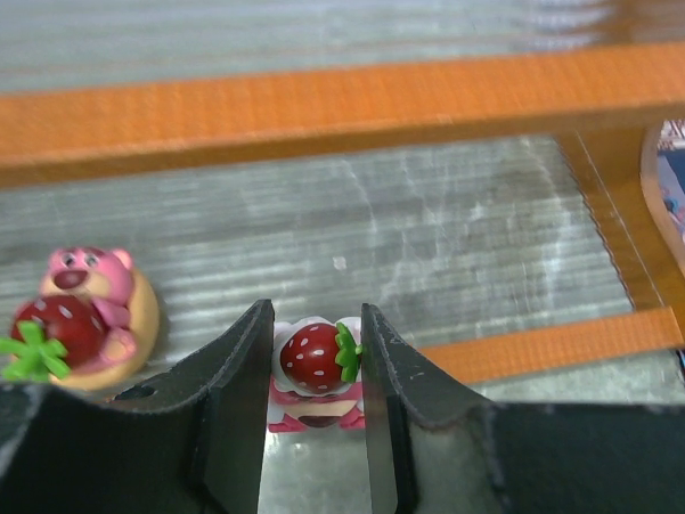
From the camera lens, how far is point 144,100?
0.320 ft

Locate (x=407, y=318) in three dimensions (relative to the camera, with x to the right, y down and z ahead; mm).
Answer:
(36, 34, 246)

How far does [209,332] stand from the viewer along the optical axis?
0.772 ft

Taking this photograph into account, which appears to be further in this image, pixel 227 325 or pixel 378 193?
pixel 378 193

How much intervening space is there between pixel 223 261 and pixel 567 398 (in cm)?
20.0

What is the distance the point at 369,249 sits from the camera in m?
0.26

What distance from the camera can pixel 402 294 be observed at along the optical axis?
0.25 metres

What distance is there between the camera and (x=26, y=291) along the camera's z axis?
0.24m

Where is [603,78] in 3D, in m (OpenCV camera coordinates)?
(0.065, -0.045, 0.111)

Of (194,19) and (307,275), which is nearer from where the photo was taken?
(307,275)

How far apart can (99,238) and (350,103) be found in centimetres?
20.9

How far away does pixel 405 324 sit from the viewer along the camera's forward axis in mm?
245

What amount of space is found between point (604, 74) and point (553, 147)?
0.692 ft

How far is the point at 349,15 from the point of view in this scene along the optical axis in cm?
35.0

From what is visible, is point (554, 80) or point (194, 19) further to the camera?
point (194, 19)

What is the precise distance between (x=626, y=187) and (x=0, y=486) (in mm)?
295

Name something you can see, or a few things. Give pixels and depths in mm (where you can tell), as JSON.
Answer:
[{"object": "pink bear toy", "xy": [82, 313], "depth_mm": 170}, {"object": "strawberry toy", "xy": [315, 361]}]

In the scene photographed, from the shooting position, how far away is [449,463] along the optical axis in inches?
1.24
